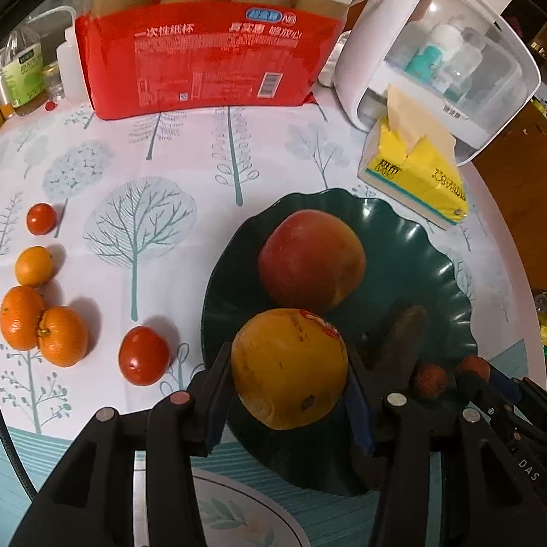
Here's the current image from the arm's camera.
Prompt: How wide is the yellow fruit located at (289, 358), for grasping purposes in m? No need to be exact.
Response: 0.04 m

Prompt: For the log: distance between the yellow fruit located at (289, 358) and the yellow box located at (421, 179) in m? No need to be exact.
Response: 0.25 m

Prompt: What's the camera's distance to the yellow box located at (421, 179) in m? No need to be exact.
Response: 0.23 m

